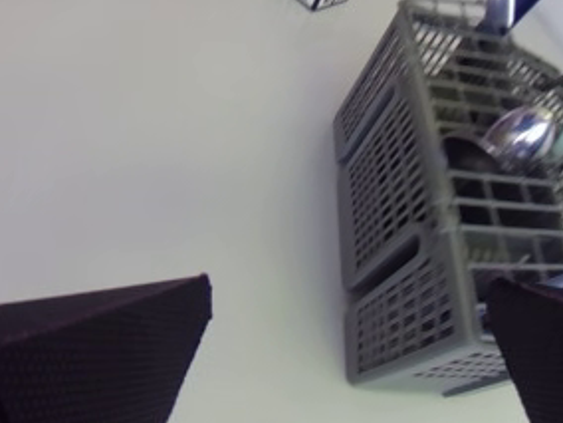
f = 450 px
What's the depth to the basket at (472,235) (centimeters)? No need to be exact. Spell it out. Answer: seventeen centimetres
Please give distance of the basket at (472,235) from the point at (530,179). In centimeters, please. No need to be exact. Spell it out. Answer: five centimetres
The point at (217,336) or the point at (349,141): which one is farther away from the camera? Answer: the point at (349,141)
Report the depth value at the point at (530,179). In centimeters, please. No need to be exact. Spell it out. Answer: twenty centimetres
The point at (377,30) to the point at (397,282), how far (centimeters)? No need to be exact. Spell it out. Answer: thirty-two centimetres
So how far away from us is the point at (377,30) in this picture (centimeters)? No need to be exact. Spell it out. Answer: forty-four centimetres
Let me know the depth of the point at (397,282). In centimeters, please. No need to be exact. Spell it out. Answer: twenty-one centimetres
